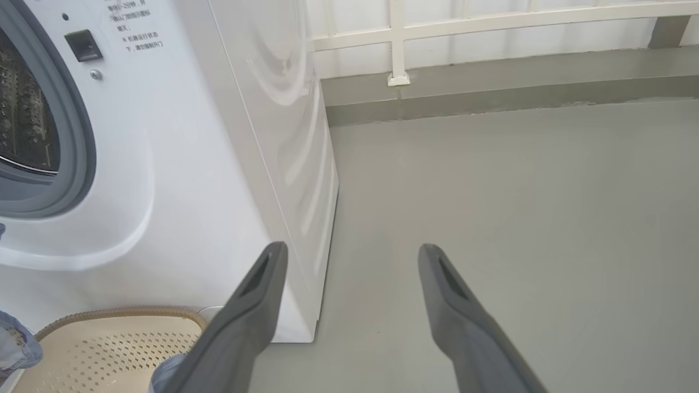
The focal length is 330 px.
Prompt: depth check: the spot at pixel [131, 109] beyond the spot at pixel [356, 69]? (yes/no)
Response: no

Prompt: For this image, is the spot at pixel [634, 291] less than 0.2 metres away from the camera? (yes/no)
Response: no

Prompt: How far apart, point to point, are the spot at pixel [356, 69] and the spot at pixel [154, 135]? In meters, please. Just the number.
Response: 0.979

